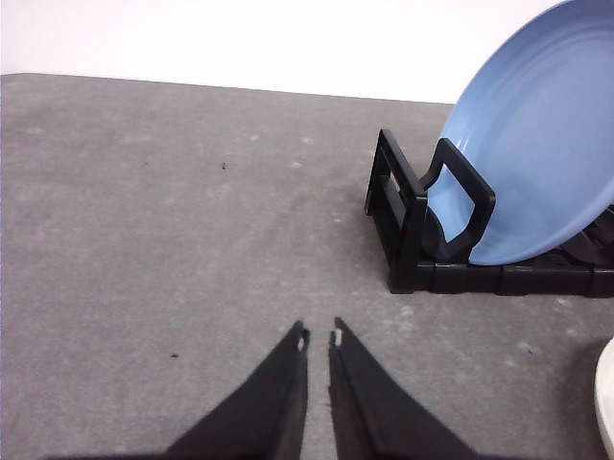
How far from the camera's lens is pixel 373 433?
0.073m

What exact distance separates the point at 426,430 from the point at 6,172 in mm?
467

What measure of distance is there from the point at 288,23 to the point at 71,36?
12.59 inches

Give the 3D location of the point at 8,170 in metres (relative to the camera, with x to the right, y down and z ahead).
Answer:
(-0.295, -0.056, 0.414)

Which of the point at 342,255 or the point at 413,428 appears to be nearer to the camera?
the point at 413,428

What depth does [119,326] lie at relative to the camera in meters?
0.266

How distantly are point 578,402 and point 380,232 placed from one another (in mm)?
186

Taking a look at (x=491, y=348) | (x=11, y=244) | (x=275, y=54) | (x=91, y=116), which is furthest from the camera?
(x=275, y=54)

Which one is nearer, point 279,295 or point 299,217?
point 279,295

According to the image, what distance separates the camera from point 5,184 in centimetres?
39.1

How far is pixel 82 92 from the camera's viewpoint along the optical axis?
614mm

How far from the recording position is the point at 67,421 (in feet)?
0.699

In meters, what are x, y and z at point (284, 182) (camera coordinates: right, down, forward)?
(-0.036, -0.048, 0.447)

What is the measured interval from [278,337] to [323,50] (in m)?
0.531

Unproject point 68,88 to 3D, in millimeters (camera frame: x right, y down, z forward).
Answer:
(-355, -200, 621)

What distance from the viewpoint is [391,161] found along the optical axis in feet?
1.117

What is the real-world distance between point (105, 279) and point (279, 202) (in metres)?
0.166

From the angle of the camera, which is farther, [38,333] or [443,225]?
[443,225]

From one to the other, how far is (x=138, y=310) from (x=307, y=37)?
0.523 meters

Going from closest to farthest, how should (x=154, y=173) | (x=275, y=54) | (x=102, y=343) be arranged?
(x=102, y=343) → (x=154, y=173) → (x=275, y=54)

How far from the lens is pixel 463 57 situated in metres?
0.692

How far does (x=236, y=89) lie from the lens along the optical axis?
69.6cm

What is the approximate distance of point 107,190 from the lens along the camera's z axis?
0.399 meters
